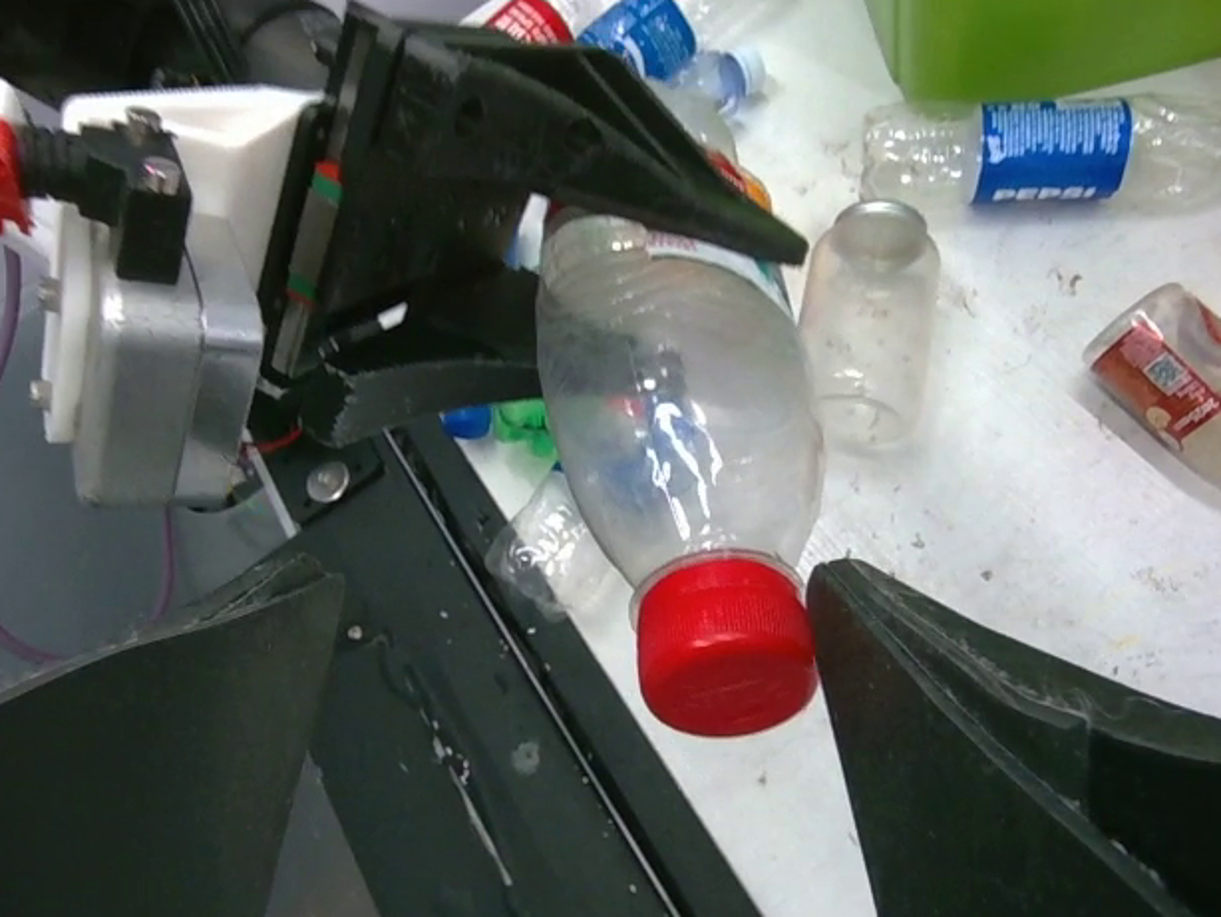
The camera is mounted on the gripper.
> Can you tell how far the red-and-white label near (1152, 382) is from the camera (mm)?
414 millimetres.
> What would the red-and-white label near (1152, 382) measure tip to tip (mm)?
55 millimetres.
